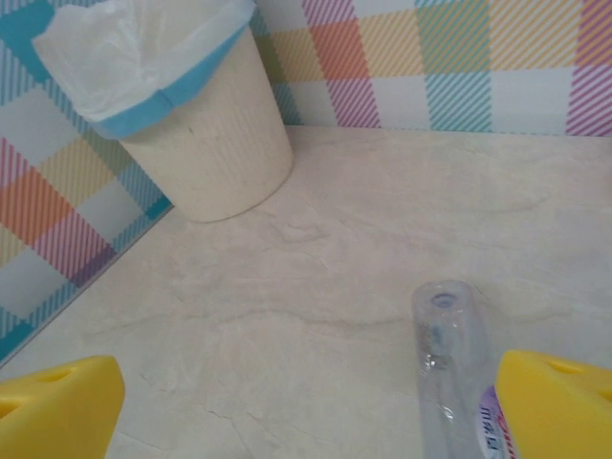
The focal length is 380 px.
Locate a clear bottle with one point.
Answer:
[449,354]

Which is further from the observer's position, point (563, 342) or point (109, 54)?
point (109, 54)

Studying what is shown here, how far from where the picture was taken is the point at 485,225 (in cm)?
40.0

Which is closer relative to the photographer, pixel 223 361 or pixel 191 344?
pixel 223 361

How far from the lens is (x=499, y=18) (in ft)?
1.393

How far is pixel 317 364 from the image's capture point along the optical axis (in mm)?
352

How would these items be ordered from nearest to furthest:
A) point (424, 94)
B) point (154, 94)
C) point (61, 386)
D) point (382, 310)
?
point (61, 386)
point (382, 310)
point (154, 94)
point (424, 94)

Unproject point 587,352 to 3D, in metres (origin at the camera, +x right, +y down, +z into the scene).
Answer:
(0.217, 0.092, 0.282)

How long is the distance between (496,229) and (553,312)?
106 mm

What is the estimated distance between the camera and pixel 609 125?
1.426ft

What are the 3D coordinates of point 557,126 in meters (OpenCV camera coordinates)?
(0.321, -0.131, 0.467)

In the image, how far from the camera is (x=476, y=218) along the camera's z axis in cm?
41.1

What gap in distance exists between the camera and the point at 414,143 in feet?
1.799

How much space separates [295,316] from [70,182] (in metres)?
0.463

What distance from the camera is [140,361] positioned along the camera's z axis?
0.431 metres

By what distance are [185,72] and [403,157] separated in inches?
12.09

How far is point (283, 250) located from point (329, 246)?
6.2 cm

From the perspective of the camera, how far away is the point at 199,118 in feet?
1.474
